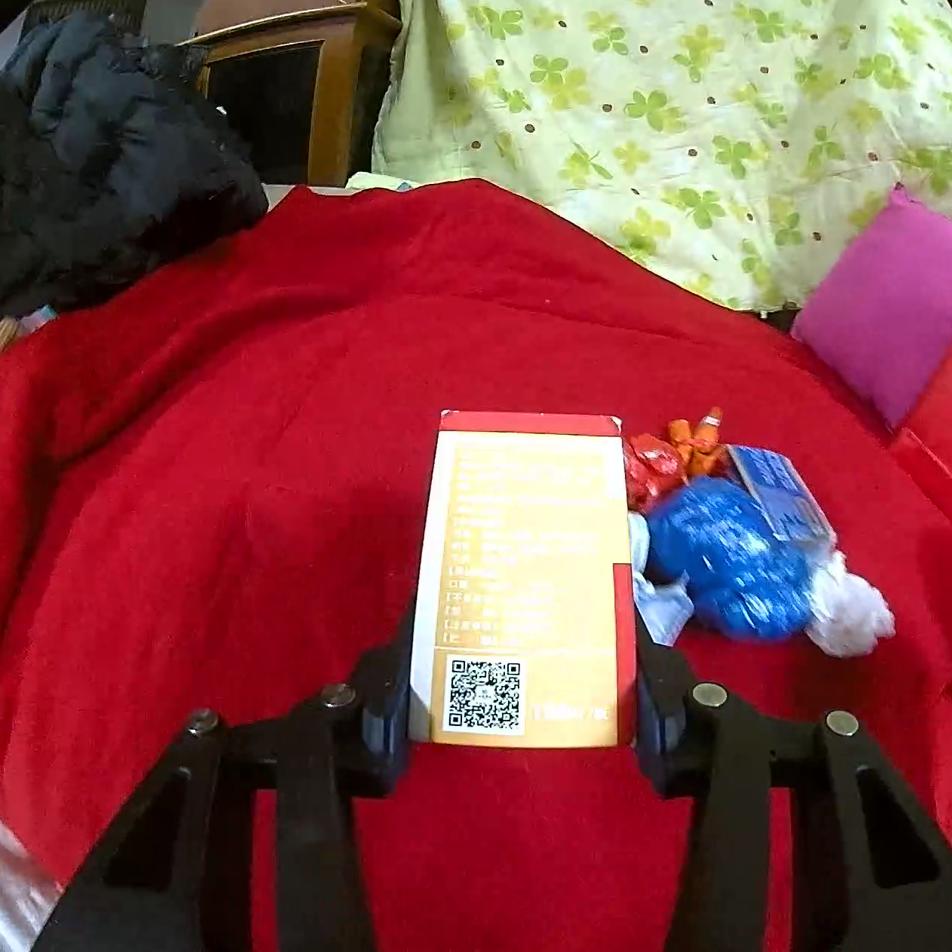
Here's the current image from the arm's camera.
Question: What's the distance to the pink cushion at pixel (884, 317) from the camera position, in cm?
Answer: 47.6 centimeters.

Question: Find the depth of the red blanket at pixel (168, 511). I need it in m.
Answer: Maybe 0.216 meters.

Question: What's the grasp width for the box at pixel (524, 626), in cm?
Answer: 4.5 centimeters, roughly.

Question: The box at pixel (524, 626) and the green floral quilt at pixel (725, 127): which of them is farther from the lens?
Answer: It would be the green floral quilt.

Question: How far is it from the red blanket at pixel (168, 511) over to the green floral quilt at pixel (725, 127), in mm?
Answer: It's about 1087 millimeters.

